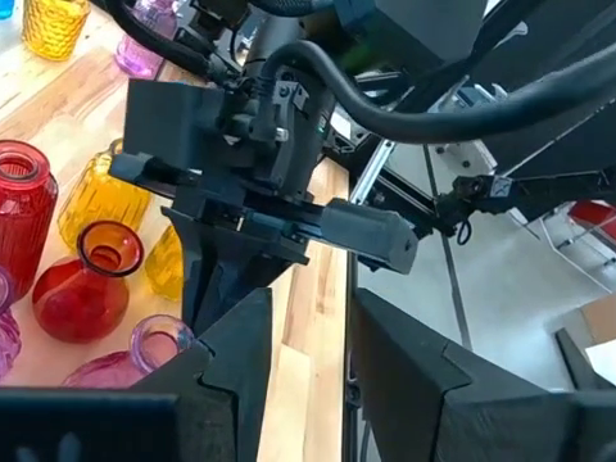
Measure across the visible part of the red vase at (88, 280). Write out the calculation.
Real span ≈ 6.0 cm
Edge pixels: (64, 258), (123, 313)
Span in the image = √((123 − 64)² + (313 − 258)²) = 81 px
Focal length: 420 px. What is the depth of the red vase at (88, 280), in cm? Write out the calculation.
Distance from the camera = focal length × real span ÷ span in the image = 420 × 6.0 ÷ 81 = 31.1 cm
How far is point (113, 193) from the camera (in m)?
0.325
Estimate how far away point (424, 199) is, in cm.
91.3
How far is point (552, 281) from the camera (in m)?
3.652
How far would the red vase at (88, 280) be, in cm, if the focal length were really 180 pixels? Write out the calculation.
Distance from the camera = focal length × real span ÷ span in the image = 180 × 6.0 ÷ 81 = 13.3 cm
